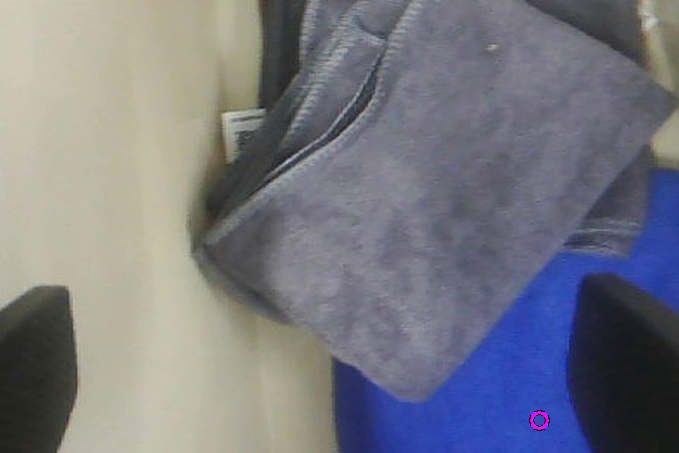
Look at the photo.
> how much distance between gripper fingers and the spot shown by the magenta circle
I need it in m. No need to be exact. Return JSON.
{"estimate_m": 0.24}
